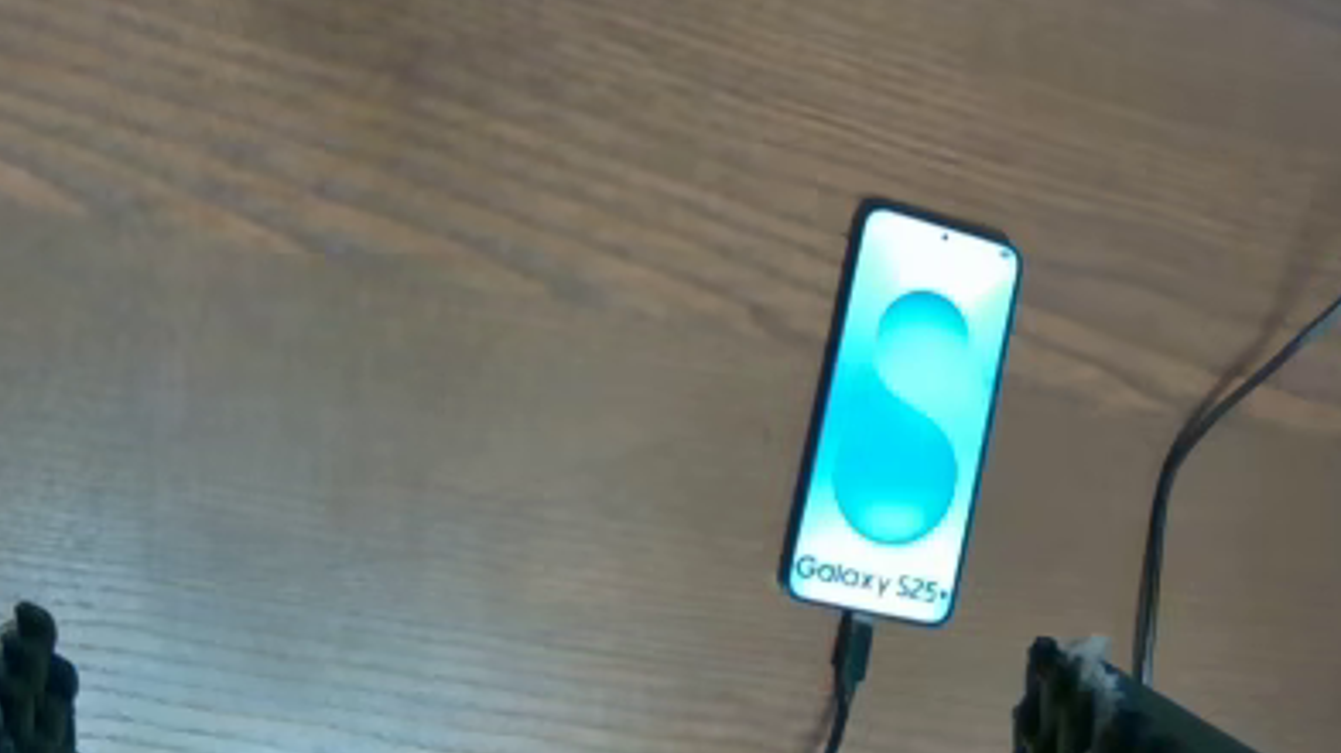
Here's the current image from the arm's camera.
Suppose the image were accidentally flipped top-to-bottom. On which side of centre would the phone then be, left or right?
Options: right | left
right
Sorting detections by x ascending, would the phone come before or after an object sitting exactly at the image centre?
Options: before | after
after
